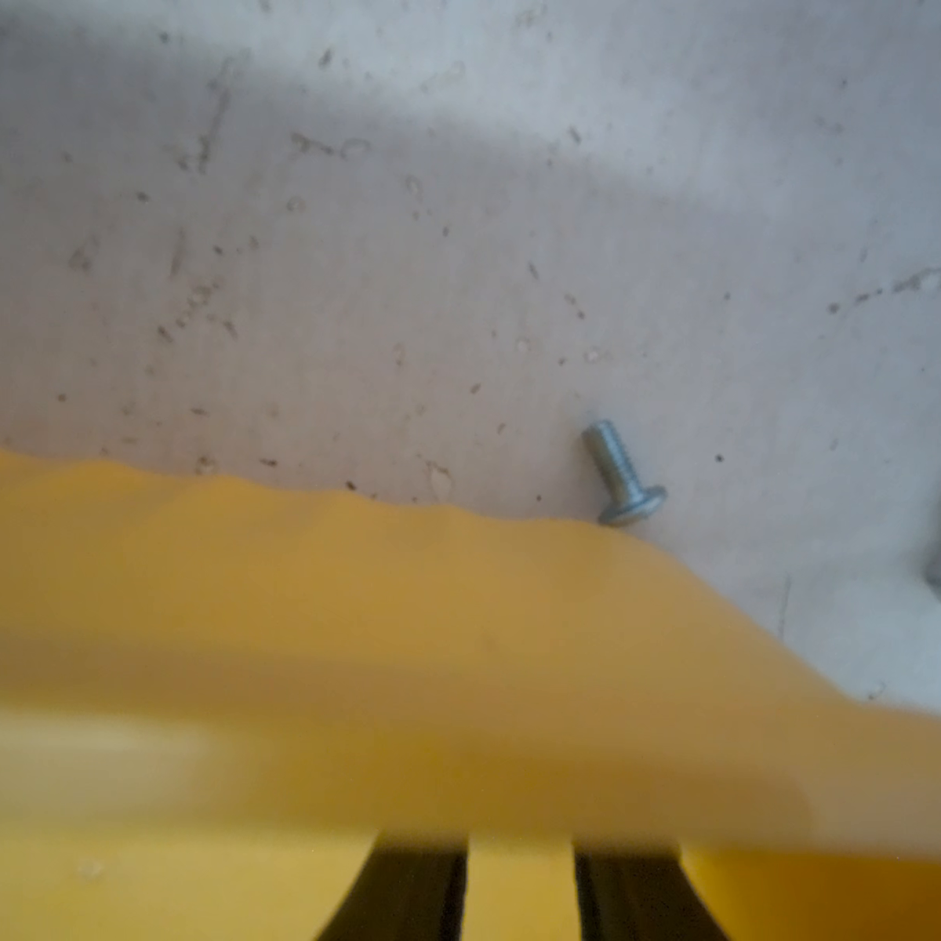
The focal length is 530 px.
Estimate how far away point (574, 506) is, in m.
0.094
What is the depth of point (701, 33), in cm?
7.9
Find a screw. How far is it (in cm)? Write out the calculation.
Pixel: (637, 501)
Opposite edges: (586, 449), (642, 518)
Size in pixels = √((642 - 586)² + (518 - 449)²) = 89 px
Actual size ≈ 1.5 cm
Depth = focal length · actual size / size in pixels = 530 · 1.5 / 89 = 8.9 cm
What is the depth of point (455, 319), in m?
0.084
